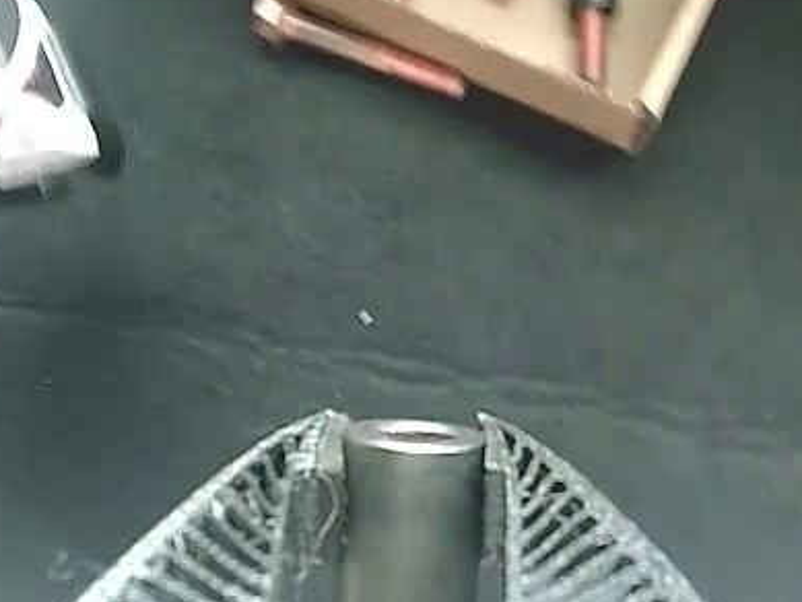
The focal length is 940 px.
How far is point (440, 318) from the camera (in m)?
0.333
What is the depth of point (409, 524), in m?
0.124
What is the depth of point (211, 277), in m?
0.343
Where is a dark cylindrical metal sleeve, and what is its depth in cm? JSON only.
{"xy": [413, 586], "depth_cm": 12.4}
